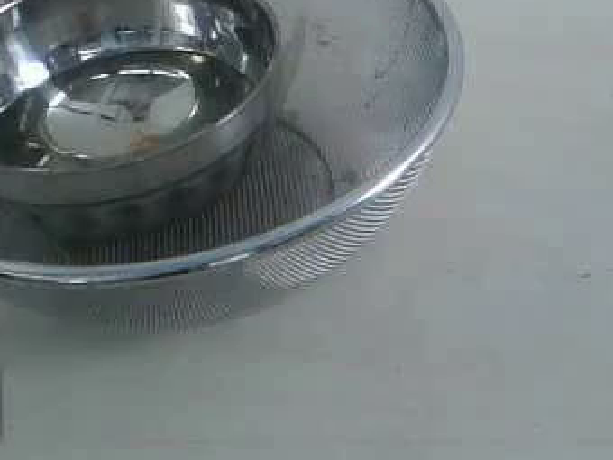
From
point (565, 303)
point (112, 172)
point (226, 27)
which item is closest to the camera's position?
point (112, 172)

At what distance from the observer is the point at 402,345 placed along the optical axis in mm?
323

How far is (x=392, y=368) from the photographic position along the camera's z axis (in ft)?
1.039

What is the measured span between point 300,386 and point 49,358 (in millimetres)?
93

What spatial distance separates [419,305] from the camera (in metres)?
0.335

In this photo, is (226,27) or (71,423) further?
(226,27)

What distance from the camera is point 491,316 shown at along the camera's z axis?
0.329m

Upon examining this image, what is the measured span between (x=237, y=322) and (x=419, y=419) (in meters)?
0.077

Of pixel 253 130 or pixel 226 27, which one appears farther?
pixel 226 27

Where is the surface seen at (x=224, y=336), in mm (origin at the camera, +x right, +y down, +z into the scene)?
(-30, 38, 334)

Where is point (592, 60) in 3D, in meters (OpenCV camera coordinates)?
(0.143, -0.085, 0.436)

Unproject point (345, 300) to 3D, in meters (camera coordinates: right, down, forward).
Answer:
(0.015, 0.026, 0.340)

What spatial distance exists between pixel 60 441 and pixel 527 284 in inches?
6.84

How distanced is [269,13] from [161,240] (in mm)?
103

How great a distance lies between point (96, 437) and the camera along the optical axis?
309 millimetres

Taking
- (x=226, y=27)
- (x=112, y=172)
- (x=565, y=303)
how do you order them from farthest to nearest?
(x=226, y=27)
(x=565, y=303)
(x=112, y=172)

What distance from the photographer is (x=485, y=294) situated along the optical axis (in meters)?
0.336

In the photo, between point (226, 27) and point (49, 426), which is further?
point (226, 27)

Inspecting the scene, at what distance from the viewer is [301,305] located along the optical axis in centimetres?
34.0

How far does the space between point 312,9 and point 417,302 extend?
153 mm

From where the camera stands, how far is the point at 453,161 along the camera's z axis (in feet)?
1.280

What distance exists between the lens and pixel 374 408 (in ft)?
1.006

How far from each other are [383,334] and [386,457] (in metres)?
0.048
